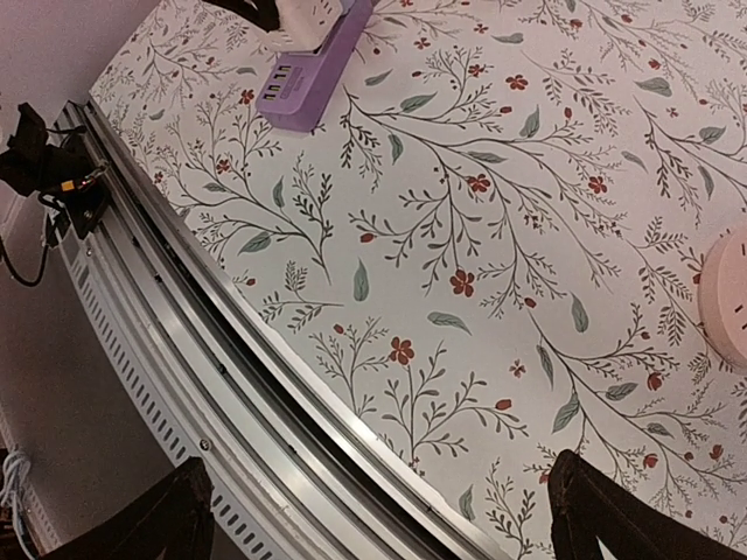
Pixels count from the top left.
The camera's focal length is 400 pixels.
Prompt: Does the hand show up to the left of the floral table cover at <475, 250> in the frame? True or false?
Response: true

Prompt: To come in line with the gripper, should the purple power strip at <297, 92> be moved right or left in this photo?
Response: right

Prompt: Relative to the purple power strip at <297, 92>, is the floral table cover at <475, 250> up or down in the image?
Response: down

